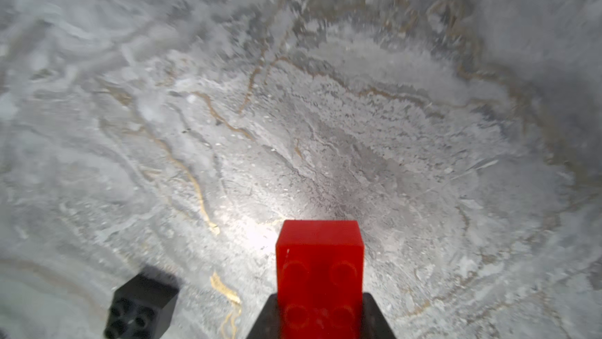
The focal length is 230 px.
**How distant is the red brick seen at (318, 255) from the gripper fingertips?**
1.1 in.

